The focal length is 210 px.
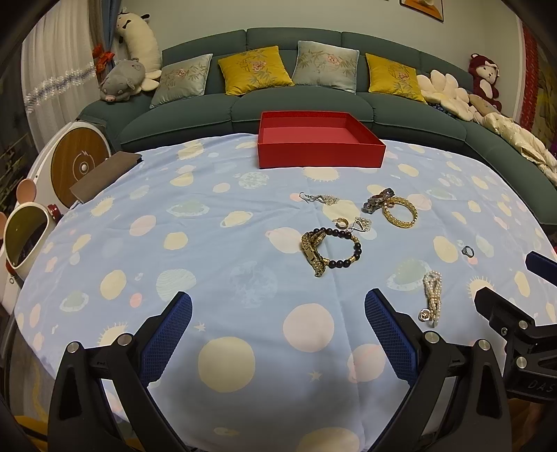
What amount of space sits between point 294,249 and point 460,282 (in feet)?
0.73

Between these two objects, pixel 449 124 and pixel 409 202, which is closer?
pixel 409 202

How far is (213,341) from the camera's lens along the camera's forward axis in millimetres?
175

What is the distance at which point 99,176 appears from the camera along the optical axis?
41.0cm

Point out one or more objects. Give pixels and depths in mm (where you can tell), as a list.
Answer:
- empty red box [320,144]: 354 mm
- green sofa [296,101]: 914 mm
- brown pouch [104,174]: 415 mm
- ring [467,250]
- pearl bracelet [431,295]
- gold bangle [400,211]

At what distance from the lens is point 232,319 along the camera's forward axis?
19.2 centimetres

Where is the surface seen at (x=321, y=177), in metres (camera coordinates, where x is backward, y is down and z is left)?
(-0.359, -0.097, -0.072)

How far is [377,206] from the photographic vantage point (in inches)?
11.64

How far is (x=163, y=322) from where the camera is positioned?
0.08m

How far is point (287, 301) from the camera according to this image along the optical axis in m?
0.20

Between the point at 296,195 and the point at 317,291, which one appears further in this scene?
the point at 296,195

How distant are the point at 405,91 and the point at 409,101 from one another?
117mm

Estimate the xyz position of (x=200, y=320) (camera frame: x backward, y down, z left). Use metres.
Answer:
(-0.189, 0.085, 0.077)

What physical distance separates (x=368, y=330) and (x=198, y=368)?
0.16 m

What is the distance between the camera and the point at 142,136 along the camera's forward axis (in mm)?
935

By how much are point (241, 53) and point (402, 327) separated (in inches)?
64.69

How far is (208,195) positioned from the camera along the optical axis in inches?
13.16

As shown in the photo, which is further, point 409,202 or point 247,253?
point 409,202
